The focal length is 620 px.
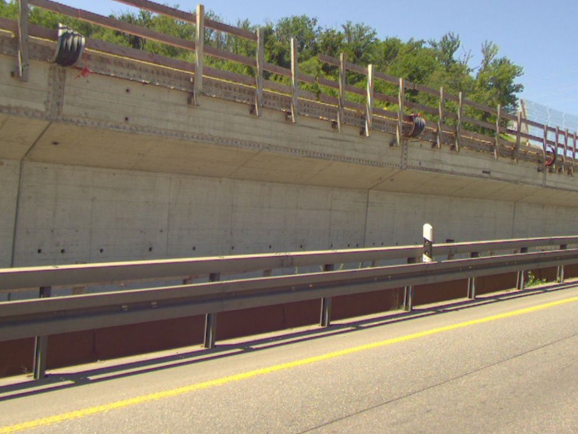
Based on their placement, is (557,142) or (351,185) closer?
(351,185)

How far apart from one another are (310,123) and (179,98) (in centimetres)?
367

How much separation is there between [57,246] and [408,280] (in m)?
5.89

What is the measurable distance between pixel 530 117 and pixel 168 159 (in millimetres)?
15256

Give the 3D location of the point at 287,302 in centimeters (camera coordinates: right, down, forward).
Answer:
(-4, 105, 802)

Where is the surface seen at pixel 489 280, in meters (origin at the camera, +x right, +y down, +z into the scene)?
(3.96, 1.21, 12.92)

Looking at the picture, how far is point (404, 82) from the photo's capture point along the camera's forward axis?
637 inches

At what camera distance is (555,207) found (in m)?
28.1

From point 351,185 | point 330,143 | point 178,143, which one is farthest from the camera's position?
point 351,185

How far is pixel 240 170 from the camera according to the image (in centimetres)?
1325

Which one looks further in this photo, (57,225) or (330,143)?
(330,143)

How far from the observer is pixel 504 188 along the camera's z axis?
74.1 feet

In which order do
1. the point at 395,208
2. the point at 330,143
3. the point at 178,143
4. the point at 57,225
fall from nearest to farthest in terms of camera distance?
the point at 57,225
the point at 178,143
the point at 330,143
the point at 395,208

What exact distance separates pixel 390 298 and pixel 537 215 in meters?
18.3

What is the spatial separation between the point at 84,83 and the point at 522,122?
54.4 feet

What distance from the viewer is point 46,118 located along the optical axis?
9102mm

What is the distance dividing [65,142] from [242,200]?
15.6 feet

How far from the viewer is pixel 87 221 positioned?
1083 centimetres

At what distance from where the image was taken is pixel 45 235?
10266mm

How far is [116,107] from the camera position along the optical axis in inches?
394

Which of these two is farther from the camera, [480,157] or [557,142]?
[557,142]

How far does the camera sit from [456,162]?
18830 mm

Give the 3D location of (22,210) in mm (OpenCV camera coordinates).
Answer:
(-4447, -105, 9924)
